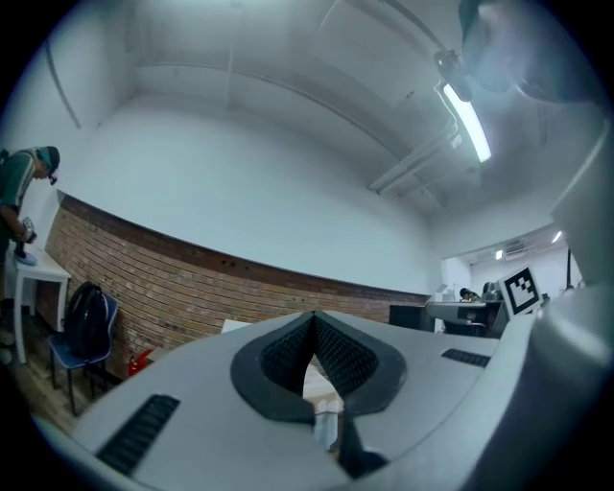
In camera coordinates, the surface at (202, 131) has a depth of 1.08m.
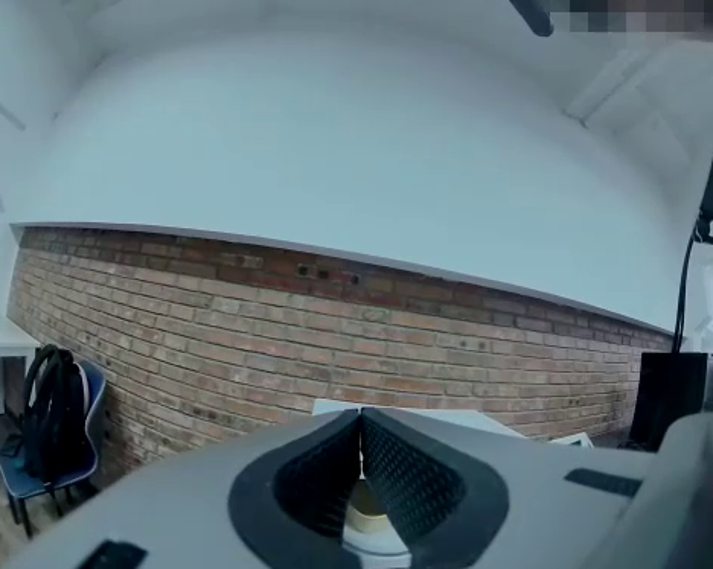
In camera coordinates, the surface at (349, 256) has a depth of 0.75m.
